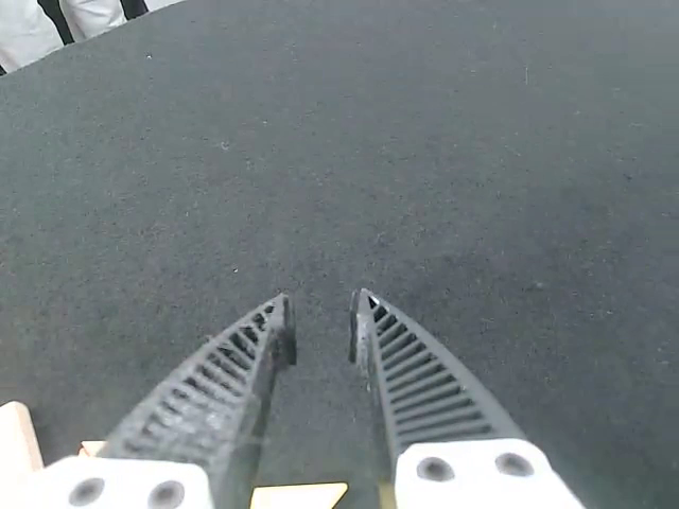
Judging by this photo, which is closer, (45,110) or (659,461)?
(659,461)

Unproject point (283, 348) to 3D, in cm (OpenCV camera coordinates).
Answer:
(-1.3, 2.6, 12.4)

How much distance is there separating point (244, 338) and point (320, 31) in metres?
0.274

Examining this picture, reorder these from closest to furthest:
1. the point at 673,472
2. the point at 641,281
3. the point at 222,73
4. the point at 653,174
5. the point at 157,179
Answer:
the point at 673,472 < the point at 641,281 < the point at 653,174 < the point at 157,179 < the point at 222,73

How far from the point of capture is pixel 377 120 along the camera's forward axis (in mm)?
277

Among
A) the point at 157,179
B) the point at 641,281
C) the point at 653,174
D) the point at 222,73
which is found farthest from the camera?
the point at 222,73

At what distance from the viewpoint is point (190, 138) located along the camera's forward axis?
0.288 metres

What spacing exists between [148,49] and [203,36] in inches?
1.58

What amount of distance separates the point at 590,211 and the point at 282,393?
0.539 ft

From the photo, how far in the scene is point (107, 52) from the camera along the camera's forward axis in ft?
1.135

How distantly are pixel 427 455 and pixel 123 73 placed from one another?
0.335m

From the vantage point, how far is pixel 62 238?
261 mm

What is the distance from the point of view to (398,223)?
0.780 feet

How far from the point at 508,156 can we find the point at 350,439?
161 millimetres

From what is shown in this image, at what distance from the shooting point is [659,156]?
239mm

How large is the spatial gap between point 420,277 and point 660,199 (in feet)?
0.390

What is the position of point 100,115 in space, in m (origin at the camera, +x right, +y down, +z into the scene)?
(-0.150, -0.085, 0.311)

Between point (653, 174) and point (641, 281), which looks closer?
point (641, 281)

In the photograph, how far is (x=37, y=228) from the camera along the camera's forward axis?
0.876 feet

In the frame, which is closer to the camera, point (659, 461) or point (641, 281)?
point (659, 461)

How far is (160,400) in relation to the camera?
9.2cm

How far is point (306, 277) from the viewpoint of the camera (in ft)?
0.749

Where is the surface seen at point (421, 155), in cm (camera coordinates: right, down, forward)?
(4.7, -4.9, 25.9)
